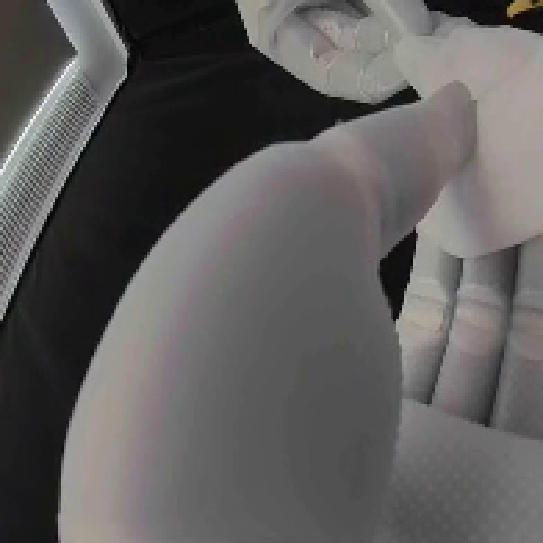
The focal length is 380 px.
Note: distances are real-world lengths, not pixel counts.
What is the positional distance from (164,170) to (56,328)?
471 mm

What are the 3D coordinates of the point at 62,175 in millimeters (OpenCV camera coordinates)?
(-776, -258, 1267)

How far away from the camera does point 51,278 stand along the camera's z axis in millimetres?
1083

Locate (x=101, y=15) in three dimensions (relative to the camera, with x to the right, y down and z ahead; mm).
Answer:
(-728, -799, 1319)

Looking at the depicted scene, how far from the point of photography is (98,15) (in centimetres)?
130.9

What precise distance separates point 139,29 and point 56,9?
349 millimetres

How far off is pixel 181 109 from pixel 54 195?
1.792ft

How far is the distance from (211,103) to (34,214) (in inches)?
27.72

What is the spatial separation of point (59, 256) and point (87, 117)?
1.607 feet

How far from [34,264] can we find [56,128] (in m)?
0.399

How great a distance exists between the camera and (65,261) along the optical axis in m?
1.085

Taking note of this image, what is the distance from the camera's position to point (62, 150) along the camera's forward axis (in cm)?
126.6

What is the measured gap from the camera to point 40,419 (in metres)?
0.876

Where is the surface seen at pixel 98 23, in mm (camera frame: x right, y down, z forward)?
(-732, -766, 1316)

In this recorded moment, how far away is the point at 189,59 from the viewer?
1.269 m

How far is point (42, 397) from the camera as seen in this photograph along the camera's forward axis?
90.1 centimetres

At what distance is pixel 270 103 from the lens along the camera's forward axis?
97.4 centimetres

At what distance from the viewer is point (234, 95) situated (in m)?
1.055
